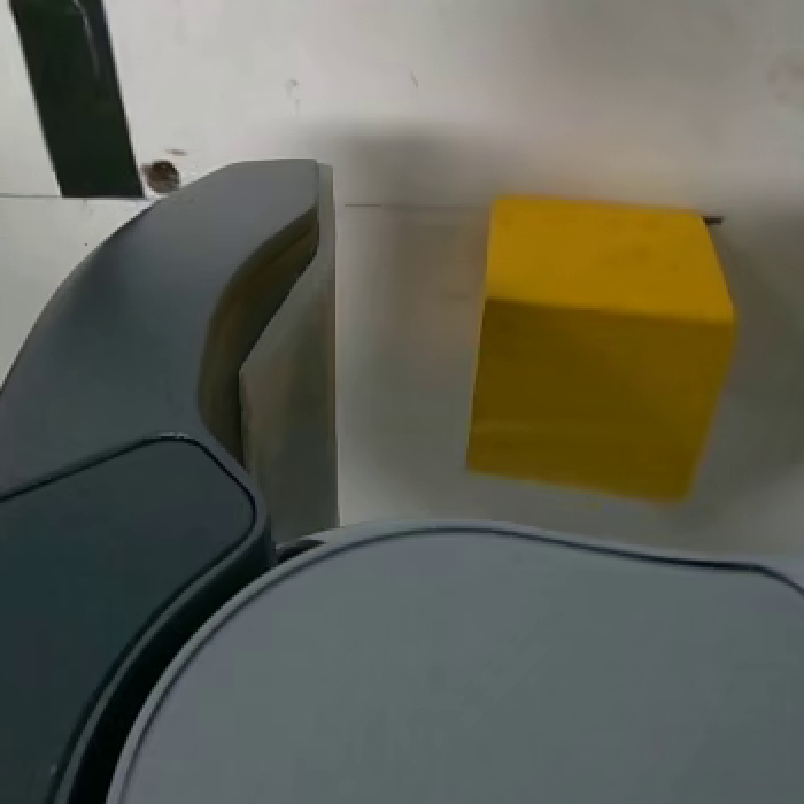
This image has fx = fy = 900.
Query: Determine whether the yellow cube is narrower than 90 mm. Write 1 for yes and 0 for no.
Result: 1
